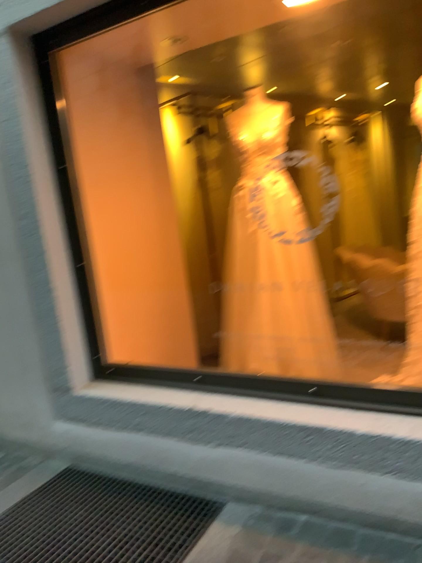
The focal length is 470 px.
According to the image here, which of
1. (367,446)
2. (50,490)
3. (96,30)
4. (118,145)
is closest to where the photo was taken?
(367,446)

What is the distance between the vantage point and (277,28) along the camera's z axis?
2.96 meters

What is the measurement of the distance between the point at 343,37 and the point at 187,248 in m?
1.81

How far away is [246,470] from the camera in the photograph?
187 cm

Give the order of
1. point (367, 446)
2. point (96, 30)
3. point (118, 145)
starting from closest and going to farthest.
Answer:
point (367, 446) → point (96, 30) → point (118, 145)

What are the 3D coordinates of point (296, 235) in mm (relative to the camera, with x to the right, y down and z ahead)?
(489, -226, 2650)

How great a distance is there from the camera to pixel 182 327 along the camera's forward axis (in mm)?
3117

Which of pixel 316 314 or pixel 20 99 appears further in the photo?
pixel 316 314

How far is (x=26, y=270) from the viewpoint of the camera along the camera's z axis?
234 cm

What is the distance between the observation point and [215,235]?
12.4 ft

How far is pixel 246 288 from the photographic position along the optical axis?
2.70 meters

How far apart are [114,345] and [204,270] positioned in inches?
52.6

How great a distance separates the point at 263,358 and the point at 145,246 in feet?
3.74

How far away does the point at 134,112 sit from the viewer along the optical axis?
2.72 meters

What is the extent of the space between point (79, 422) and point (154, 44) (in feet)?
6.31

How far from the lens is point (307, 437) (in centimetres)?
173

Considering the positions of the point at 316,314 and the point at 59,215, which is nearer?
the point at 59,215

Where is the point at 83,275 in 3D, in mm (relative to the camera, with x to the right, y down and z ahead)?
(-639, -2, 2371)

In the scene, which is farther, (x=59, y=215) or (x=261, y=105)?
(x=261, y=105)

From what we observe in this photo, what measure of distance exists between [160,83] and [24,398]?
6.81 feet

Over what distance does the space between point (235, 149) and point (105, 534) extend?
1989mm

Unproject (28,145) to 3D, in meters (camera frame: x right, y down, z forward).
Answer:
(-0.84, -0.60, 2.18)

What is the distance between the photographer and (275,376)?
6.34 feet
